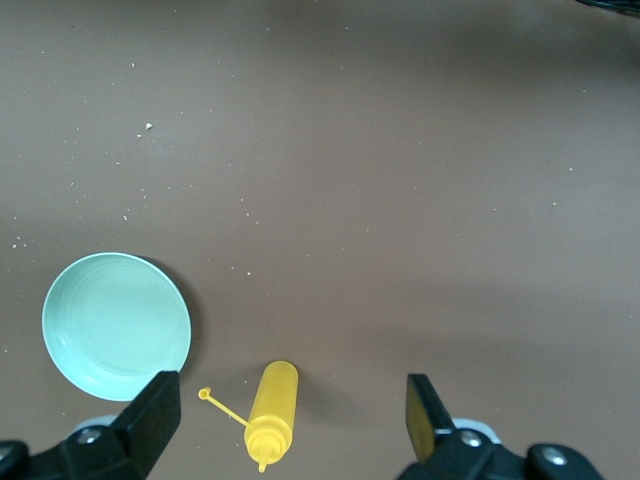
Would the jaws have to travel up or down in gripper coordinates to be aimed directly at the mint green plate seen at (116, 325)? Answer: down
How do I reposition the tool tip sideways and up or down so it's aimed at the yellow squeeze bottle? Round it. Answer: 4 cm left and 14 cm down
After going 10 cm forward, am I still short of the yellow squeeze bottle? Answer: yes
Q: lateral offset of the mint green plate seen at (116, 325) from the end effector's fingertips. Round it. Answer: 26 cm left
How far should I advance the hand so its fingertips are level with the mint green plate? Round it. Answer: 35 cm
